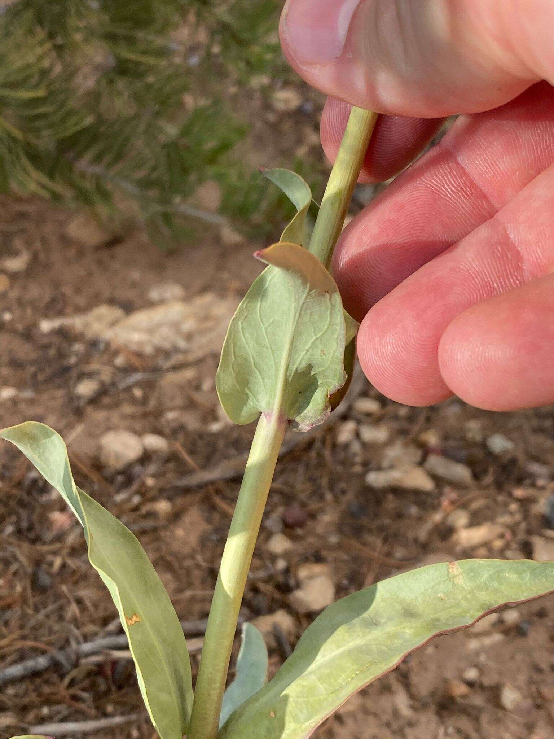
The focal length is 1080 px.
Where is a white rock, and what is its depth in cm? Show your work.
Location: (176, 327)
Opposite edges: (103, 337), (232, 315)
Size in pixels = sqrt((232 - 103)^2 + (337 - 315)^2) = 131 px
Actual size: about 5.7 cm
Depth = focal length * actual size / size in pixels = 1080 * 5.7 / 131 = 47.0 cm
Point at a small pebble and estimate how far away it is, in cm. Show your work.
Location: (401, 480)
Opposite edges: (365, 477), (434, 481)
Size in pixels = sqrt((434 - 365)^2 + (481 - 477)^2) = 69 px
Actual size: about 2.5 cm
Depth = focal length * actual size / size in pixels = 1080 * 2.5 / 69 = 39.1 cm
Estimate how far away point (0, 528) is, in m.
0.378
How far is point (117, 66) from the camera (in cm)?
48.8
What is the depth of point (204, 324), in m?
0.475
